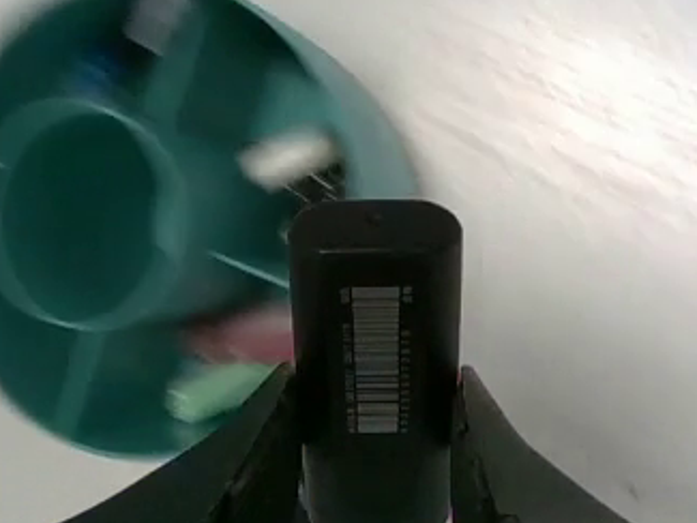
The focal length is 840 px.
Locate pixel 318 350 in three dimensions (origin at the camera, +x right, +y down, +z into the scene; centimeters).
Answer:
(-0.4, 1.3, 12.6)

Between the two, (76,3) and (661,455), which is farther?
(661,455)

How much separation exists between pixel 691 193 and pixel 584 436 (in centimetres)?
9.9

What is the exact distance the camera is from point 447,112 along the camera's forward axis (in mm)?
326

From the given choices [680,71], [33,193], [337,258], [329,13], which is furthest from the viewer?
[329,13]

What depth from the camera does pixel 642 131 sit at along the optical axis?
30.3 cm

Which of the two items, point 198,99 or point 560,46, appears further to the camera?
point 560,46

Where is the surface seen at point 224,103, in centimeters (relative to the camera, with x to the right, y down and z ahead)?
(-4.1, -5.2, 28.4)

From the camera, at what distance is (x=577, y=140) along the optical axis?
1.019 feet

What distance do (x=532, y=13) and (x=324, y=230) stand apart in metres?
0.227

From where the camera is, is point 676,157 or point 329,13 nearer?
point 676,157

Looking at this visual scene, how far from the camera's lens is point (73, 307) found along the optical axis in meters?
0.250

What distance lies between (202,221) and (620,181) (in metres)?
0.157

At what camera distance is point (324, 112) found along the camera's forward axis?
0.320 m

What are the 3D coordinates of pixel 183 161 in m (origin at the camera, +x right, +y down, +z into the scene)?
(-0.045, -0.027, 0.238)

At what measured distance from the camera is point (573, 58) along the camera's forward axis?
310 millimetres

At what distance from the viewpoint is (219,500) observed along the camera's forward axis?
0.289 ft

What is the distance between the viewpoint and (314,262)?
0.116 m

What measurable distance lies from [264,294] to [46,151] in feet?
0.257

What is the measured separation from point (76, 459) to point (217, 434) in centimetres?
30.1

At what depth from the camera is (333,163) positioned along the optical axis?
0.823ft

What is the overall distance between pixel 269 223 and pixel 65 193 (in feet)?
0.205

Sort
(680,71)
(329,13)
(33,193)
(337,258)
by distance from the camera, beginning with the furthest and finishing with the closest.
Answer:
(329,13), (680,71), (33,193), (337,258)
